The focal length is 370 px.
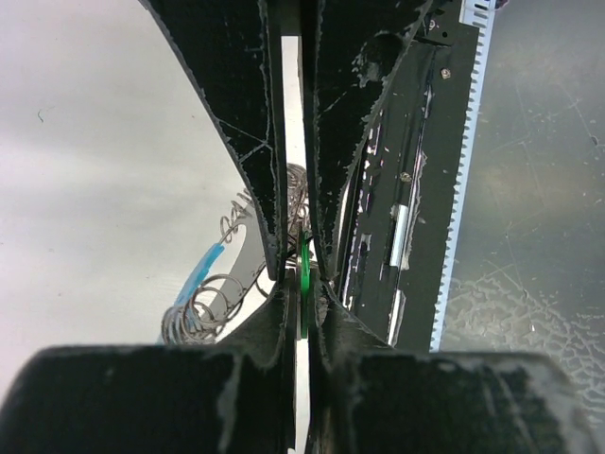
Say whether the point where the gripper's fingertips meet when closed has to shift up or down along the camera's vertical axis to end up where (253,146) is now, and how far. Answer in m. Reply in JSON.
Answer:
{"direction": "up", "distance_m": 0.037}

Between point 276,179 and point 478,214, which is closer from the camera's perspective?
point 276,179

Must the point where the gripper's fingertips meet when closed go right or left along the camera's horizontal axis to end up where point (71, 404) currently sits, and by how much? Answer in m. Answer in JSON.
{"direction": "left", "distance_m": 0.017}

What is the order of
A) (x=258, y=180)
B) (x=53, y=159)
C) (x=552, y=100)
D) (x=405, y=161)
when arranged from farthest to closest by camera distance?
(x=552, y=100) → (x=405, y=161) → (x=53, y=159) → (x=258, y=180)

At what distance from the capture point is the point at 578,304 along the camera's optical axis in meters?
0.47

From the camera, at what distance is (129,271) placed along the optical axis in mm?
363

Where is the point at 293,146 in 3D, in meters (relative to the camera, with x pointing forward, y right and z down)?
(0.394, -0.016, -0.086)

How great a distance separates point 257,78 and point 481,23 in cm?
46.3

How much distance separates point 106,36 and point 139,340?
0.976ft

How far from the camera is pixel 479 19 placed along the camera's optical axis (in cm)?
42.3

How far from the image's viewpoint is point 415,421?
3.0cm

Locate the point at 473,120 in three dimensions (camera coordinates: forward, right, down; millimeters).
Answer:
(428, 192, -123)

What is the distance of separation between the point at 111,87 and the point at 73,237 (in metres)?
0.15

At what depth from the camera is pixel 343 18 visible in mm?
61

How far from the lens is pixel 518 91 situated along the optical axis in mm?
437

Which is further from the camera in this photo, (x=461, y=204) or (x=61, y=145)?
(x=461, y=204)

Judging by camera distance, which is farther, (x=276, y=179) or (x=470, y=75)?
(x=470, y=75)

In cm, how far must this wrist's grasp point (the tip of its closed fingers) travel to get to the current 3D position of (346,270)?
26.5

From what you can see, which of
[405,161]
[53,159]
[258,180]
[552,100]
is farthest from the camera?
[552,100]

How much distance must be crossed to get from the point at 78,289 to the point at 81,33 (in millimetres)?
243

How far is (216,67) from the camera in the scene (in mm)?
66

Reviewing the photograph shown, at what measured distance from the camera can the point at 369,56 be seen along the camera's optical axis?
6.7 centimetres

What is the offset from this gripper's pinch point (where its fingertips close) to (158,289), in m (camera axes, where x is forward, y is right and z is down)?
(0.221, -0.148, 0.045)

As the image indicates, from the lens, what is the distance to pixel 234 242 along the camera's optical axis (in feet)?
1.25

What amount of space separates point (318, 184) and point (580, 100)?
0.52 meters

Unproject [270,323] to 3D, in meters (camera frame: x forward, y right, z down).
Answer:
(0.088, -0.009, 0.023)

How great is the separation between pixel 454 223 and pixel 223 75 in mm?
408
